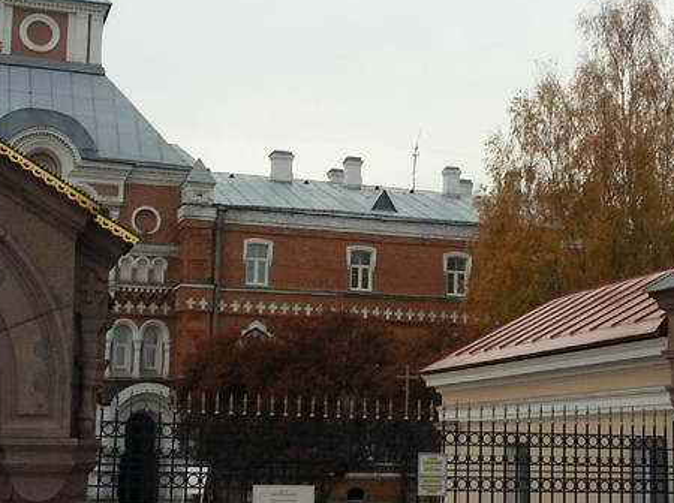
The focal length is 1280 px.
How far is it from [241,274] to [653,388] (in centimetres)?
3676

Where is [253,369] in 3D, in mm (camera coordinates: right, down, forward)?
(-2435, 3455, 37605)

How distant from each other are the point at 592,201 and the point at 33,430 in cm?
2193

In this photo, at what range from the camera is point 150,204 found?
48.7 metres

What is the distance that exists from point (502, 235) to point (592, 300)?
13.7 meters

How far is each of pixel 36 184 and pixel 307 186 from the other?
150ft

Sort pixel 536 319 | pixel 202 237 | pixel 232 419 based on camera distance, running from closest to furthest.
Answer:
pixel 232 419 → pixel 536 319 → pixel 202 237

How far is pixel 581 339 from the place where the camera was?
48.9 ft

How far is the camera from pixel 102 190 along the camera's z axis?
47832 mm

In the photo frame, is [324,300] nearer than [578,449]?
No

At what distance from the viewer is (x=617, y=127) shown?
30767mm

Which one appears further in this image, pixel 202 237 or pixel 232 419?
pixel 202 237

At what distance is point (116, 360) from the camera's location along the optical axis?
1872 inches

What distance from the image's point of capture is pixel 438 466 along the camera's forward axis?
41.1ft

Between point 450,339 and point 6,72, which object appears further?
point 6,72

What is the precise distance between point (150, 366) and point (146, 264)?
3.86 meters

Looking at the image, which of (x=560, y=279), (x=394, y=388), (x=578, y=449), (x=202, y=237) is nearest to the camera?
(x=578, y=449)

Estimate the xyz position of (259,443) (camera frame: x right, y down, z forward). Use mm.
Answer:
(-730, 1826, 12148)

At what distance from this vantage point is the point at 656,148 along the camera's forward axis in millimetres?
30460

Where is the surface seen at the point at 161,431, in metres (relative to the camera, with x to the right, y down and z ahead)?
(-1.65, 1.70, 12.07)

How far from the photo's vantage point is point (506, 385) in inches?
670

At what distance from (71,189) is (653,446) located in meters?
6.53

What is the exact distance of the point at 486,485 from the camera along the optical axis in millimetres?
17685
